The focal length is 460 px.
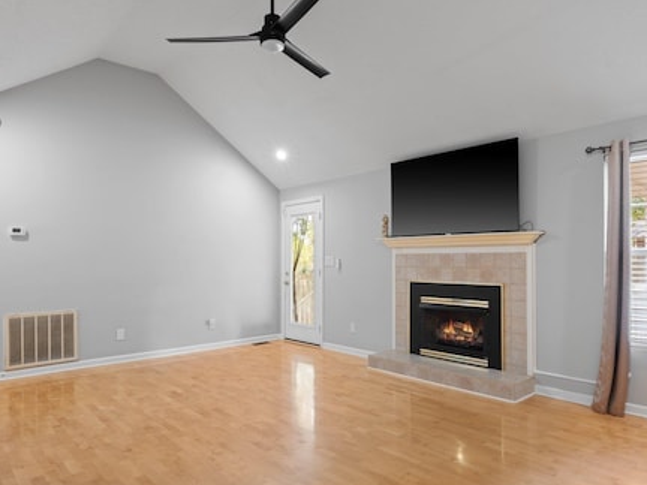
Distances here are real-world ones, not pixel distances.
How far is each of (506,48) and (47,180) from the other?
16.5ft

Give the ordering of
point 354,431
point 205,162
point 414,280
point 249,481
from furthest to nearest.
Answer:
point 205,162, point 414,280, point 354,431, point 249,481

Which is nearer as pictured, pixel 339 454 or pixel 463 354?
pixel 339 454

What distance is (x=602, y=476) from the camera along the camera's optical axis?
2822 mm

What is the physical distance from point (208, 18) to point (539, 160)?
11.6 feet

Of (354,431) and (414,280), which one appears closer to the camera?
(354,431)

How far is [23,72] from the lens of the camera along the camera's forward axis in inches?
184

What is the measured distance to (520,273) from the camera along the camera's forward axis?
4.78 m

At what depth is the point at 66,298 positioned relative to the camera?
5.45 metres

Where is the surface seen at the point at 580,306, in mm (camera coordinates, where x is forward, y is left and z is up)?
(4349, -2381, -599)

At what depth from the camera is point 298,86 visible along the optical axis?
5.27m

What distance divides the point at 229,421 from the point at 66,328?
2.88m

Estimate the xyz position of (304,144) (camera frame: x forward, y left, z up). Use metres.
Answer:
(6.30, 0.26, 1.31)

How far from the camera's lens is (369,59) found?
4.52 m

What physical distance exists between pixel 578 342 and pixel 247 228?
15.6ft

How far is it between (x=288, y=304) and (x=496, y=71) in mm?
4649

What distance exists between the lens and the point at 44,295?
17.4 feet

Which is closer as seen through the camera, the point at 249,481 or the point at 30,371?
the point at 249,481

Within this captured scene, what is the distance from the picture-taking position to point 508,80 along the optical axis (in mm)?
4179

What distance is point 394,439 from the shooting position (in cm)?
338

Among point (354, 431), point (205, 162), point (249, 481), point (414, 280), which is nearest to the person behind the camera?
point (249, 481)

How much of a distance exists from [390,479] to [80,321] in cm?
441

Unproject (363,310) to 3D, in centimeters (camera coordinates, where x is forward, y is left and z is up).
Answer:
(635, -54, -95)
